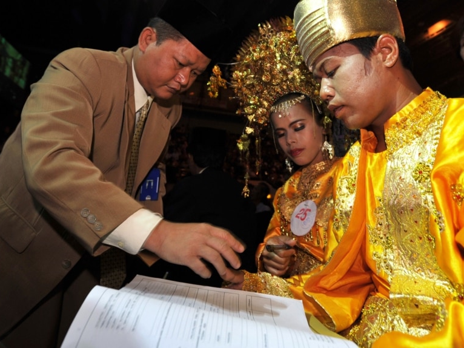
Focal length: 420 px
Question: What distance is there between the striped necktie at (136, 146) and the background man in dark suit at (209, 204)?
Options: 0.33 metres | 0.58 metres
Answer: 0.58 metres

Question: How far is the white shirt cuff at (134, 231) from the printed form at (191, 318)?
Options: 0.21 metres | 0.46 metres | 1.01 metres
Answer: 0.21 metres

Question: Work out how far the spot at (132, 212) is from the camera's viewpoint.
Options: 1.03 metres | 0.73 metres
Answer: 0.73 metres

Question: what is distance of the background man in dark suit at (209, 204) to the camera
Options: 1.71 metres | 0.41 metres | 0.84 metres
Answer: 1.71 metres

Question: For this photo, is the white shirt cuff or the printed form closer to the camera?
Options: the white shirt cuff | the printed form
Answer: the printed form

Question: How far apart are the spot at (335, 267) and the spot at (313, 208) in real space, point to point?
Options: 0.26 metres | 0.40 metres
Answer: 0.40 metres

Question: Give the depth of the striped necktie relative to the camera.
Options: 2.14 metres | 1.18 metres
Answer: 1.18 metres

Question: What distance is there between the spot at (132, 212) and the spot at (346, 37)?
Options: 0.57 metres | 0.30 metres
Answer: 0.57 metres

